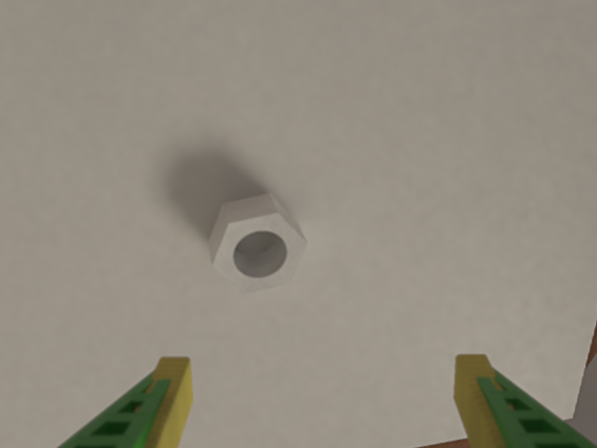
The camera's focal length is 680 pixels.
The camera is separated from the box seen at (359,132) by 209 mm.
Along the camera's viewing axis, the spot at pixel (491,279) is 249 mm out.
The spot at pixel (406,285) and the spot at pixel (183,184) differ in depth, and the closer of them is the spot at pixel (183,184).
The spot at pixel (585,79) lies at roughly 218 mm from the camera.
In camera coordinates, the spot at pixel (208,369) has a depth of 240 mm.
